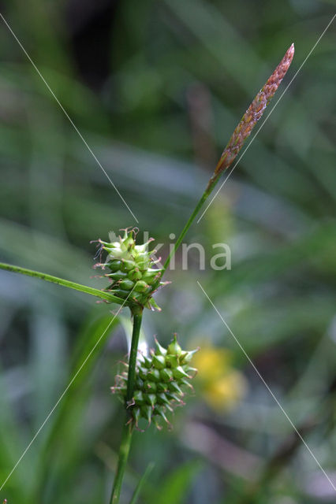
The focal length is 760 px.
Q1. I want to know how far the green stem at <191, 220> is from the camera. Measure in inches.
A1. It's 3.4 in away.

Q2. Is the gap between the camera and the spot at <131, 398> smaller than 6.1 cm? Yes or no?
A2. No.

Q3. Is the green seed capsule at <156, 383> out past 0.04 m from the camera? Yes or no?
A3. Yes.

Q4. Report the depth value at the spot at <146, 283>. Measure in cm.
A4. I'd estimate 9.2 cm.

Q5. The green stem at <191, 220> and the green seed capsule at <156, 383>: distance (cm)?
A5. 2.1 cm

